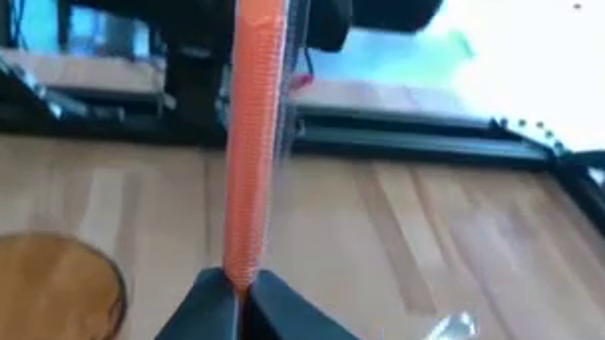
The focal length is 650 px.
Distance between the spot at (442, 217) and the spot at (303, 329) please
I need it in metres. Around 0.525 m.
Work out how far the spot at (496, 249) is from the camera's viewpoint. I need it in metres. 0.569 m, roughly.
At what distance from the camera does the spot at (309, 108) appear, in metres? It's 0.686 m away.
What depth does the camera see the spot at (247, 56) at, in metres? It's roughly 0.095 m from the lens.
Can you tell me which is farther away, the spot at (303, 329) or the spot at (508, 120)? Farther: the spot at (508, 120)
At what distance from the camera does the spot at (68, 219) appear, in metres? Approximately 0.491 m.
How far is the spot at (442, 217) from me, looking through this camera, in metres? The spot at (442, 217) sits about 0.594 m away.
